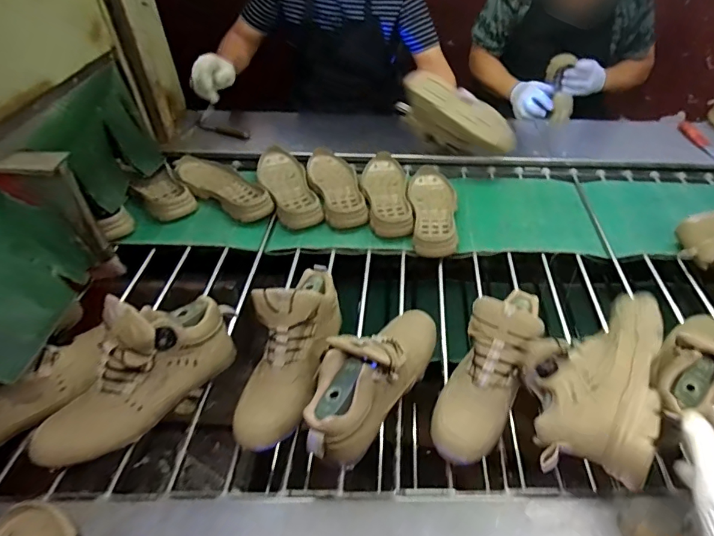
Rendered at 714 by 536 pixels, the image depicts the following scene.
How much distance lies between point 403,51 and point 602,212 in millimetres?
742

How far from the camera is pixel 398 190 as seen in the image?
1.037m

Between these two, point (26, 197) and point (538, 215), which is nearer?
point (26, 197)

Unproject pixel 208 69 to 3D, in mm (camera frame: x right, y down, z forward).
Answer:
(-334, -463, 1152)

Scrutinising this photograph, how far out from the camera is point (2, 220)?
0.704m

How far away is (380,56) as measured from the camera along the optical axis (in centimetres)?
135.0

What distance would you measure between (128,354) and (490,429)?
463mm

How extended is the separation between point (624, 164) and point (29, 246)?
1.225 meters

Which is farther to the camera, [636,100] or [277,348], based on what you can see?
[636,100]

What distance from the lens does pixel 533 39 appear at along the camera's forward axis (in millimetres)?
1352

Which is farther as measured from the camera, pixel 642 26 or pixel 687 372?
pixel 642 26

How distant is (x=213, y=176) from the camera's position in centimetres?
106.6

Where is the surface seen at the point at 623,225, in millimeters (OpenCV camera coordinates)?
(585, -93, 942)

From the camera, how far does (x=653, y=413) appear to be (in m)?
0.461

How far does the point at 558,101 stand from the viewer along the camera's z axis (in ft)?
4.168

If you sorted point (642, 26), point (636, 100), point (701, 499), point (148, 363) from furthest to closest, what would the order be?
point (636, 100), point (642, 26), point (148, 363), point (701, 499)

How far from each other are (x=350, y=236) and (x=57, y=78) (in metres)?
0.558

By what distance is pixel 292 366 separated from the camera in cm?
64.2

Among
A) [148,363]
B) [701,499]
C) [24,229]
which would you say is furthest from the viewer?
[24,229]

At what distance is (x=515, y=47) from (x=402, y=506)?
1334mm

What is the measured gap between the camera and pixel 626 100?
7.586 ft

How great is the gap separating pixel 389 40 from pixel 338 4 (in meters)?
0.162

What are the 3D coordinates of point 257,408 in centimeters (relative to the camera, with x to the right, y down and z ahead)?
(-12.3, 18.1, 61.9)
